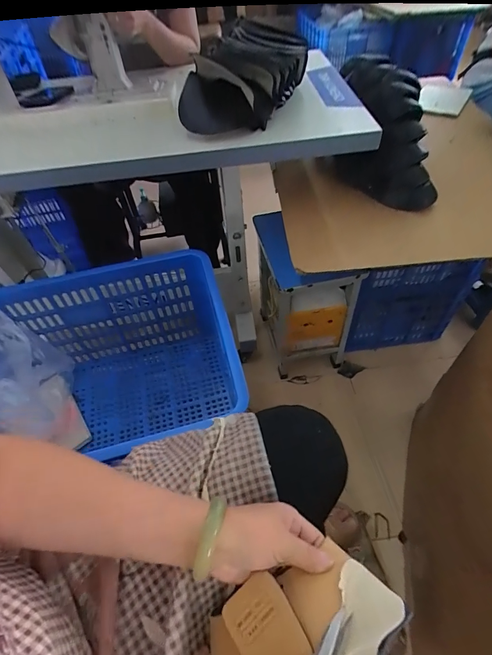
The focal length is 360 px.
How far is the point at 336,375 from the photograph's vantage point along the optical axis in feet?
3.974

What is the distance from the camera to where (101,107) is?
800 mm

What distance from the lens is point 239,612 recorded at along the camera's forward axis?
0.304 metres

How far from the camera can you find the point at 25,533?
29.6cm

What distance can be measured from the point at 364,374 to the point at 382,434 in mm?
198

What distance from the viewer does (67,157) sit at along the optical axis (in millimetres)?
907

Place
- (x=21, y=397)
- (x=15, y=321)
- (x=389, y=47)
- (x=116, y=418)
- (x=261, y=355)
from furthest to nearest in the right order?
(x=389, y=47) → (x=261, y=355) → (x=116, y=418) → (x=15, y=321) → (x=21, y=397)

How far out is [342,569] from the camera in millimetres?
310

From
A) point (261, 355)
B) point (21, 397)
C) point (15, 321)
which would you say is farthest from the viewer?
point (261, 355)

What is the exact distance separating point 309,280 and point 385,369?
0.531 m

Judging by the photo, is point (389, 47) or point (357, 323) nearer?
point (357, 323)

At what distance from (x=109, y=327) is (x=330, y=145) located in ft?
2.085

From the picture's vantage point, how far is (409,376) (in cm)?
119.1

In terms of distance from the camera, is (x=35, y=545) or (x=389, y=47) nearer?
(x=35, y=545)

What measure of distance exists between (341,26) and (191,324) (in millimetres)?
1849

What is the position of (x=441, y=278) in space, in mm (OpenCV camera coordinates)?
(561, -141, 1034)

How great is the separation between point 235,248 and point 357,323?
0.466 metres

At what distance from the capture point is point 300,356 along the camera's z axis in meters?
1.153

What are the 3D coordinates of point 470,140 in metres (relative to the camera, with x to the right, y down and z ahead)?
(0.589, -0.493, 0.948)

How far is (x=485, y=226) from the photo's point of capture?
791 mm

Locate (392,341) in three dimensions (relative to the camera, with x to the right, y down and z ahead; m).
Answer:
(0.506, 0.047, 1.249)

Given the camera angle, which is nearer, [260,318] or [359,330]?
[359,330]

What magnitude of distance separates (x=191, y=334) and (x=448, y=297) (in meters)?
0.788
